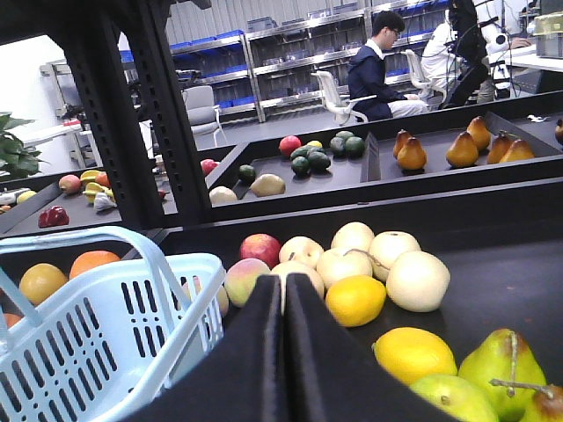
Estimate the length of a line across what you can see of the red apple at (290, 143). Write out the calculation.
Real size ≈ 7.7 cm
Edges: (281, 151), (297, 137)
Size in pixels = √((297 - 281)² + (151 - 137)²) = 21 px
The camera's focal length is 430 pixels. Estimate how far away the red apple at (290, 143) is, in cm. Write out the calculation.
Distance = focal length · real size / size in pixels = 430 · 7.7 / 21 = 157.7 cm
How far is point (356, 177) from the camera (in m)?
1.226
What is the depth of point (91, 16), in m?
0.839
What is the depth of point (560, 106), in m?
1.456
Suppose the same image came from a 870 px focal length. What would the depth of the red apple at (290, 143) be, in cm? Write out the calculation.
Distance = focal length · real size / size in pixels = 870 · 7.7 / 21 = 319.0 cm
